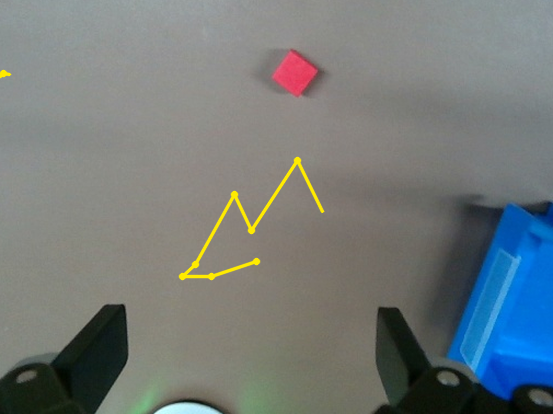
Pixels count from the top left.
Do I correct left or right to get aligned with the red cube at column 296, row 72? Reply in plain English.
Right, judging by the image.

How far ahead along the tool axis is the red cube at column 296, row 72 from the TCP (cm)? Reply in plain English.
26.8 cm ahead.

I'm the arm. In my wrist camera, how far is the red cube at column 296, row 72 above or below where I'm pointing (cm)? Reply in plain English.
Shift 13.8 cm up to line up.

